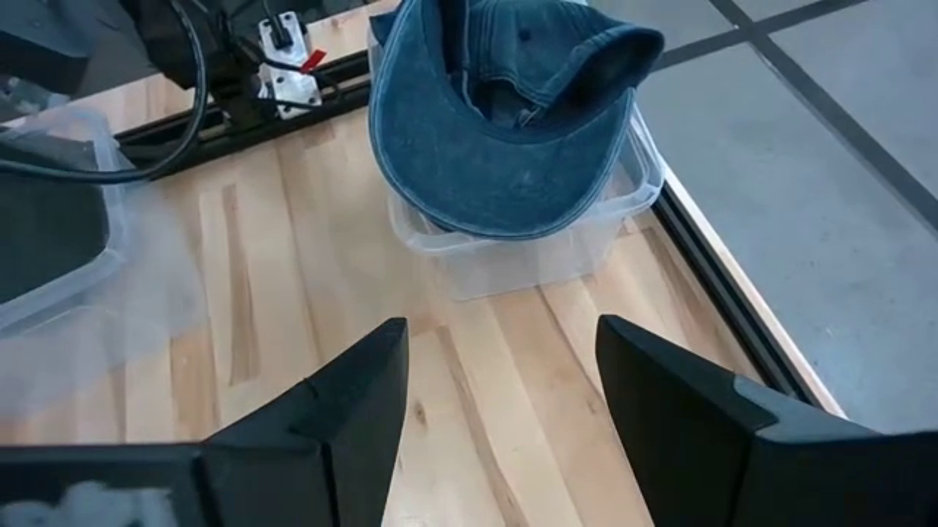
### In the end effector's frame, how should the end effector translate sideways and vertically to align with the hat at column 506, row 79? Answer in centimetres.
right 1.9 centimetres, up 5.9 centimetres

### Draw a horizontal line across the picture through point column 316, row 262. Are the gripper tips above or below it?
below

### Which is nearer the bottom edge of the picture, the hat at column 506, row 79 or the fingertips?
the fingertips

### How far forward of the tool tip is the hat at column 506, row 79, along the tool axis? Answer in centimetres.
30.4 centimetres

